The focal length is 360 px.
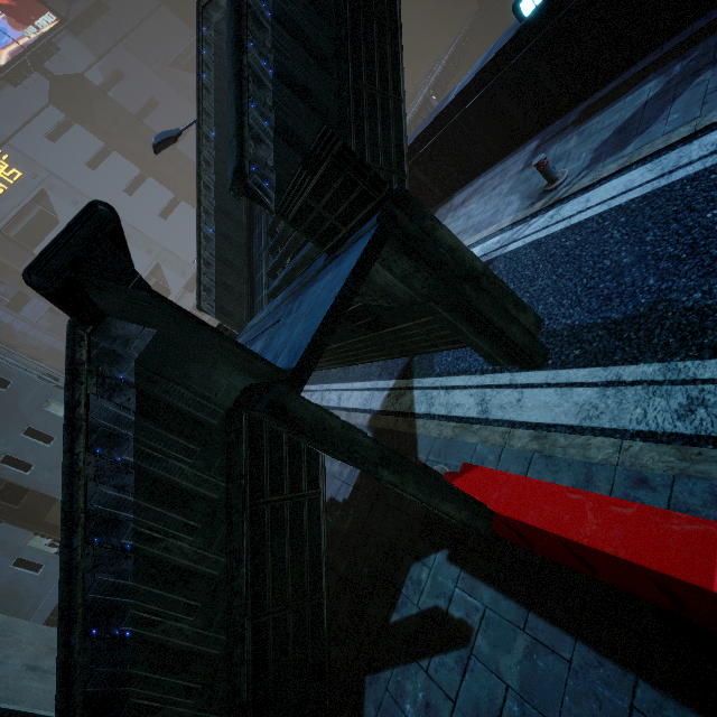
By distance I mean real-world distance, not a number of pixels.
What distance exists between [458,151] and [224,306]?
310 inches

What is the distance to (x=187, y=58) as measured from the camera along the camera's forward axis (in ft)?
218

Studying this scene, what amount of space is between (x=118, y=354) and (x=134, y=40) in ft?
293

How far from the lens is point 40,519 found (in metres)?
21.1

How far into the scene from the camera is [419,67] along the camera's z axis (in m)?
61.6

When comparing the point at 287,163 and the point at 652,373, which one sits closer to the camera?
the point at 287,163

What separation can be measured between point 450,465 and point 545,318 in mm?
2446

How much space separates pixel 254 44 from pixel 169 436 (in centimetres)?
297

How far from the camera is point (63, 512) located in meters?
1.91

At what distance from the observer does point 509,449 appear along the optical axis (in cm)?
426

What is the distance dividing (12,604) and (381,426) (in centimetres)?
2372

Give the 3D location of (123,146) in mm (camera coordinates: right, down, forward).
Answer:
(-51025, -46154, 77938)

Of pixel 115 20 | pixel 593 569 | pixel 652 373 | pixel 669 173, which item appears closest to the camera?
pixel 593 569

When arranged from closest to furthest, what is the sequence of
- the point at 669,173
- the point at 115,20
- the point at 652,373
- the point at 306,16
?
the point at 306,16
the point at 652,373
the point at 669,173
the point at 115,20

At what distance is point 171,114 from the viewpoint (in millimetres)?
63656

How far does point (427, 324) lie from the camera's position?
3195mm

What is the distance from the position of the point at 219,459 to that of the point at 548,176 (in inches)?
291

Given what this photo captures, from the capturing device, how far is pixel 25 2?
5525cm

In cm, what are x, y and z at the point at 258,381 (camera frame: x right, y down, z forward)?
(-64, 15, 228)

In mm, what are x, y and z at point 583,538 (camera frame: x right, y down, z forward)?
(1444, 1156, 2305)

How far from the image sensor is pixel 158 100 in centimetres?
6284

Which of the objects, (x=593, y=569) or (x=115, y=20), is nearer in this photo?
(x=593, y=569)
